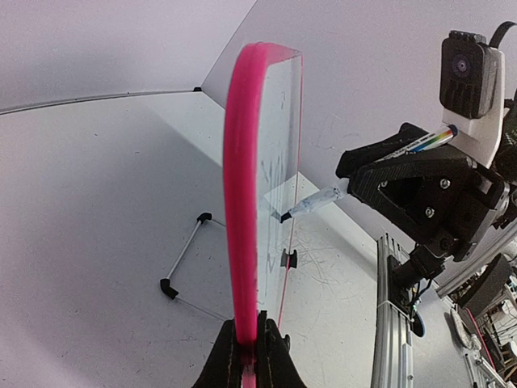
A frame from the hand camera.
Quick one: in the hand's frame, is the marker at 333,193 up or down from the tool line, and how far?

up by 21 millimeters

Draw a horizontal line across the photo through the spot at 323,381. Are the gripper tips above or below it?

above

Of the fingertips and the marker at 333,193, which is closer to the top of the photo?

the marker at 333,193

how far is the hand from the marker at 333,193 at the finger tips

~86 millimeters

